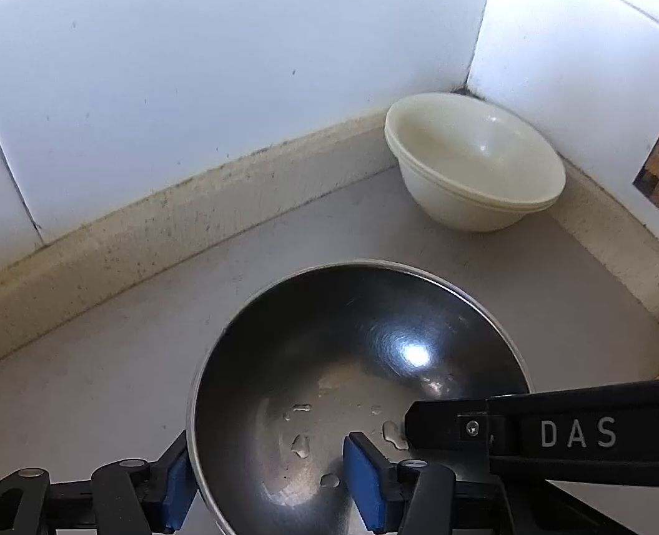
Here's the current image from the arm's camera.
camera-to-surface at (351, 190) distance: 28 cm
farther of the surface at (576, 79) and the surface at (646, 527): the surface at (576, 79)
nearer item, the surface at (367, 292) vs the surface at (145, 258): the surface at (367, 292)
